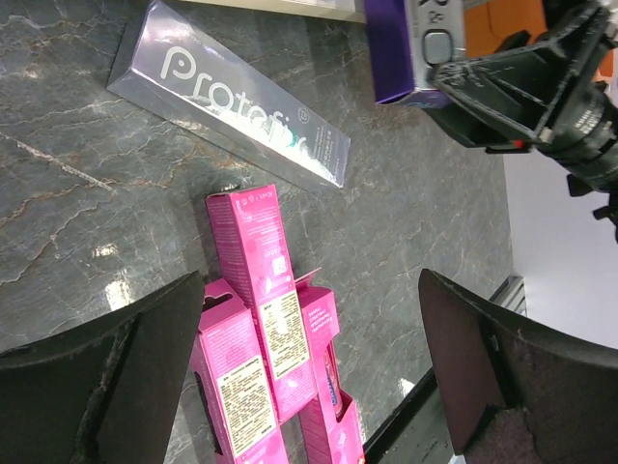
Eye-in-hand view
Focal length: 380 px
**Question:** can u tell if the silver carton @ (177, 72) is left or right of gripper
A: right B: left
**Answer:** B

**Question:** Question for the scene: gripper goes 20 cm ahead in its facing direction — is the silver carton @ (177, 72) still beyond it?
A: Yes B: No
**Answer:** B

